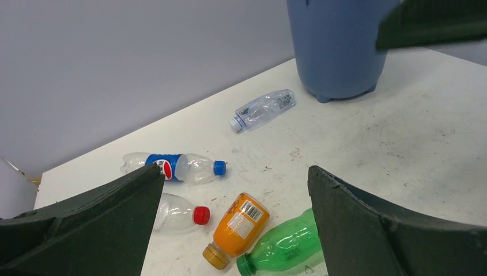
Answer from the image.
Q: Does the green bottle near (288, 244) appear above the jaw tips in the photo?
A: No.
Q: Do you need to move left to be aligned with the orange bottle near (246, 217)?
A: no
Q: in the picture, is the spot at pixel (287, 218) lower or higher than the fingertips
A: In the picture, the spot at pixel (287, 218) appears lower than the fingertips.
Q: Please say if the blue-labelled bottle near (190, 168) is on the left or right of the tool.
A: Going by the photo, left.
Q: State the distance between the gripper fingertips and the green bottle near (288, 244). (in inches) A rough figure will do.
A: roughly 10 in
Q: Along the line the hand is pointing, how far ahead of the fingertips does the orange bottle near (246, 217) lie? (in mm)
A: 71 mm from the fingertips.
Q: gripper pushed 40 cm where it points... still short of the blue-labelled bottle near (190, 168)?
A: no
